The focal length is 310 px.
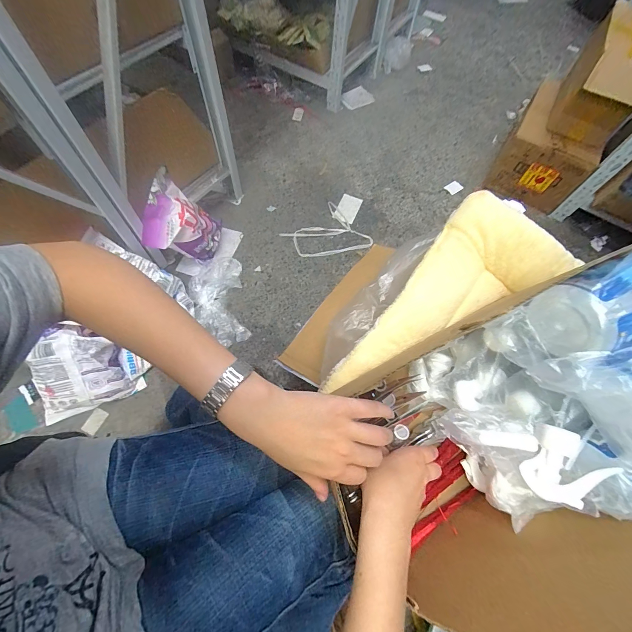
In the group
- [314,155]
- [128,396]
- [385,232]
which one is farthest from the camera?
[314,155]

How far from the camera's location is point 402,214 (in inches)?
44.94

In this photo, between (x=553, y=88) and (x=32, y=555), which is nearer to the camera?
(x=32, y=555)

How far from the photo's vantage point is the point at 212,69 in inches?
32.29

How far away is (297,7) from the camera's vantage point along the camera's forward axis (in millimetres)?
1281

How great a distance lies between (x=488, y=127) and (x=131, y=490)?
72.59 inches

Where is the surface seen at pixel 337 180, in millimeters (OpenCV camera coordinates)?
(82, -525, 1194)

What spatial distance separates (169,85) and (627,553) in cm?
123.9

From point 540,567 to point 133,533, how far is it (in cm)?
42.7

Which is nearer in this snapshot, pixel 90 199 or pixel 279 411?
pixel 279 411

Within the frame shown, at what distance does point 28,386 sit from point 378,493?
0.96 meters

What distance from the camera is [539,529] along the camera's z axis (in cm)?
31.0

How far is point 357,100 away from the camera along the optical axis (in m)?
1.41

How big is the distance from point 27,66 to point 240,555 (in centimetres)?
79.4

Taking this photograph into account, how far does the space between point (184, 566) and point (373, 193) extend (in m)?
1.18

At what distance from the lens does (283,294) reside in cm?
96.6

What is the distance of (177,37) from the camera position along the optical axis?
72.3 centimetres

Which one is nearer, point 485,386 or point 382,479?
point 382,479

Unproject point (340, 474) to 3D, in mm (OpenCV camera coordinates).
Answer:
(21, 138, 268)

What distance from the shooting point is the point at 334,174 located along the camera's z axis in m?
1.21

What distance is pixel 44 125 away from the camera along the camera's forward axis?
1.845 ft

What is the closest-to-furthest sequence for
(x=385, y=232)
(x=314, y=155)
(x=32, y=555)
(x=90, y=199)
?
(x=32, y=555), (x=90, y=199), (x=385, y=232), (x=314, y=155)

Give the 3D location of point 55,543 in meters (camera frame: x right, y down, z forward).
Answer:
(-0.277, 0.242, 0.326)
